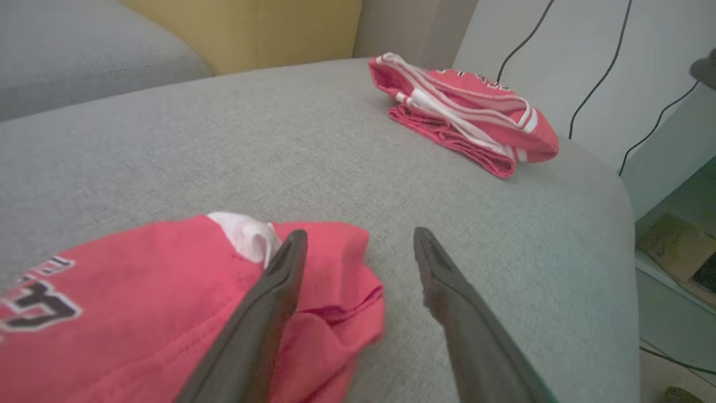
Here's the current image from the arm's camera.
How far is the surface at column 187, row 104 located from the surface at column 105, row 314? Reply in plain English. Straight-line distance, the surface at column 187, row 104 to the surface at column 105, row 314: 21.3 cm.
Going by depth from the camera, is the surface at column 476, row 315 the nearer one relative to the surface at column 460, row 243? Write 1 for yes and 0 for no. 1
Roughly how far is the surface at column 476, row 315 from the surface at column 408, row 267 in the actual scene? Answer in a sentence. The distance separating the surface at column 476, row 315 and the surface at column 408, row 267 is roughly 9.2 cm.
